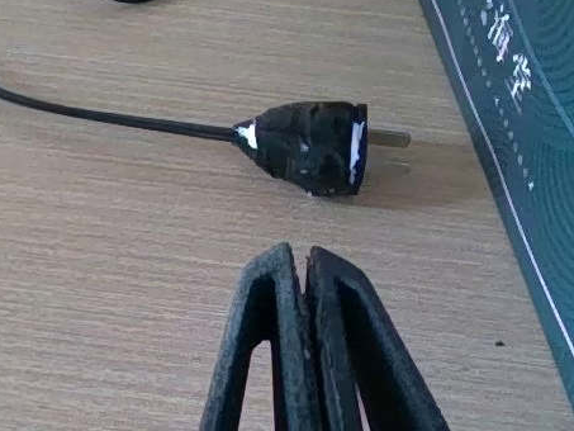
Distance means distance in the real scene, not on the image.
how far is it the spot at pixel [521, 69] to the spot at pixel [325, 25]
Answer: About 9.7 cm, straight-line.
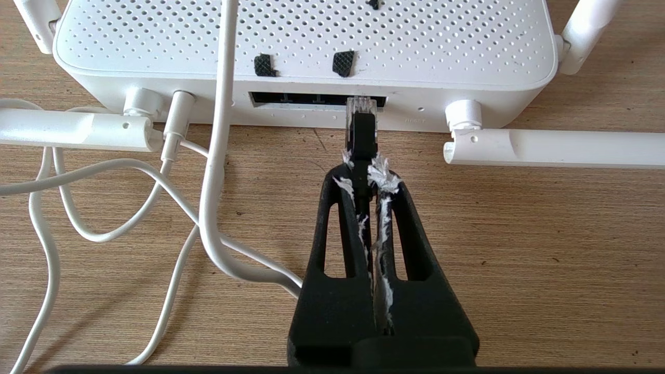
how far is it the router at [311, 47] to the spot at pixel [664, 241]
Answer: About 16.4 cm, straight-line.
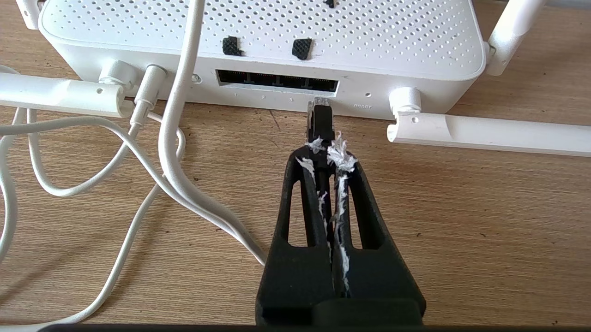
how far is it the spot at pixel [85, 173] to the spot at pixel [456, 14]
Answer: About 18.8 cm, straight-line.
